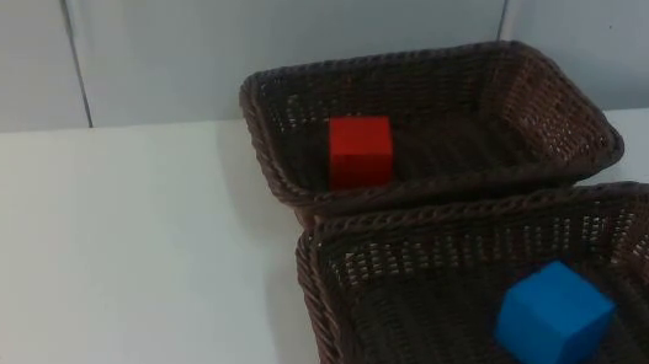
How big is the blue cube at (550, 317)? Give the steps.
Actual size ~ 7.4 cm
Opposite edges: (514, 286), (592, 354)
Apparent size = sqrt((592 - 514)**2 + (354 - 286)**2) = 103 px
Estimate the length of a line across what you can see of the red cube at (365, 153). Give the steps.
Actual size ~ 4.9 cm
Opposite edges: (330, 153), (392, 153)
Apparent size = 392 - 330 = 62 px
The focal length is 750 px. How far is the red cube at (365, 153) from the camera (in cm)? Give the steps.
Depth = focal length * actual size / apparent size = 750 * 4.9 / 62 = 59.3 cm
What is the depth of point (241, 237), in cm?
63.0
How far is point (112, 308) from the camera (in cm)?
57.2
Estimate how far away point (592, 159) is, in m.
0.60
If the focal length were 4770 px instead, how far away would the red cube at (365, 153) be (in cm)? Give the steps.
Depth = focal length * actual size / apparent size = 4770 * 4.9 / 62 = 377.0 cm
